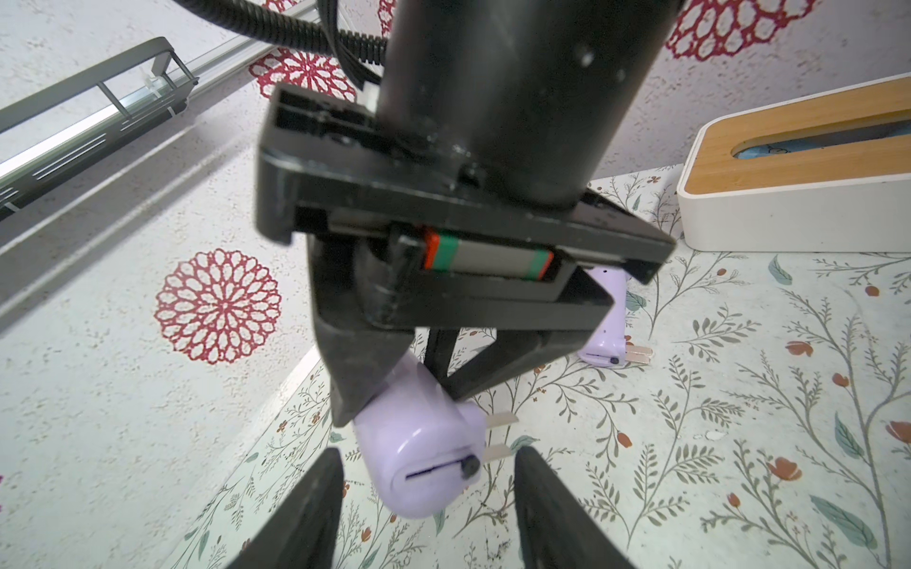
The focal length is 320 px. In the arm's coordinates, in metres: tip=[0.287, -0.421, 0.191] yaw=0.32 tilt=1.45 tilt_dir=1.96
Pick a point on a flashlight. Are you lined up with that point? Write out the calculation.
Flashlight: pixel (418, 427)
Spot straight below the gripper: (434, 461)
Gap right in the image ≈ 0.002 m
Gap up in the image ≈ 0.003 m
Image right, in the arm's axes = (cos(yaw), sin(yaw)) = (cos(0.32), sin(0.32)) = (0.949, 0.315)
Image up, in the arm's axes = (-sin(yaw), cos(yaw)) = (-0.315, 0.949)
Move = gap right × image right + gap up × image up = 0.002 × (0.949, 0.315) + 0.003 × (-0.315, 0.949) = (0.001, 0.003) m
New position = tip + move = (0.287, -0.421) + (0.001, 0.003) = (0.288, -0.418) m
Distance to move = √(0.001² + 0.003²) = 0.003 m
Lined up (within 0.02 m)? 0.003 < 0.02, so yes
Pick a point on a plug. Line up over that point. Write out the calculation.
Plug: pixel (499, 451)
Spot straight below the gripper: (434, 461)
Gap right in the image ≈ -0.044 m (measured parallel to the ground, though from here the point appears right of the landing spot)
Gap up in the image ≈ 0.100 m
Image right, in the arm's axes = (cos(yaw), sin(yaw)) = (cos(0.32), sin(0.32)) = (0.949, 0.315)
Image up, in the arm's axes = (-sin(yaw), cos(yaw)) = (-0.315, 0.949)
Move = gap right × image right + gap up × image up = -0.044 × (0.949, 0.315) + 0.100 × (-0.315, 0.949) = (-0.073, 0.081) m
New position = tip + move = (0.287, -0.421) + (-0.073, 0.081) = (0.214, -0.340) m
Distance to move = √((-0.073)² + 0.081²) = 0.109 m
Already lined up (within 0.02 m)? 0.109 ≥ 0.02, so no
